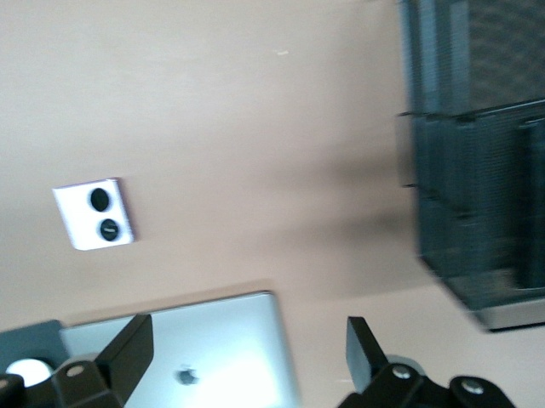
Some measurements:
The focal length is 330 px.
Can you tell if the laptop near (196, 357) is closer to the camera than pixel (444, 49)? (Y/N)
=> N
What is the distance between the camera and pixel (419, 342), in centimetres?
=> About 47.6 cm
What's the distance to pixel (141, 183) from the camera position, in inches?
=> About 16.3 in
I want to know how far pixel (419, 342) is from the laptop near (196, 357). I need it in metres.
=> About 0.324 m
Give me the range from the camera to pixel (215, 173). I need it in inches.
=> About 16.2 in
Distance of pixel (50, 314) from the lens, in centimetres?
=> About 46.3 cm
